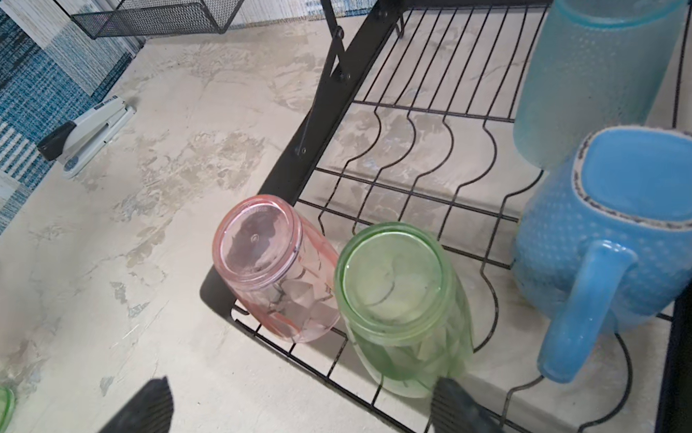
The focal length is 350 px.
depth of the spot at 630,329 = 25 centimetres.
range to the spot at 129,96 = 60 centimetres.
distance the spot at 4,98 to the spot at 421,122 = 70 centimetres.
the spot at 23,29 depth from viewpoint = 54 centimetres.
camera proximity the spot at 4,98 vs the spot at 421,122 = The spot at 421,122.
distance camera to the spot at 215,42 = 60 centimetres.
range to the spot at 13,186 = 57 centimetres.
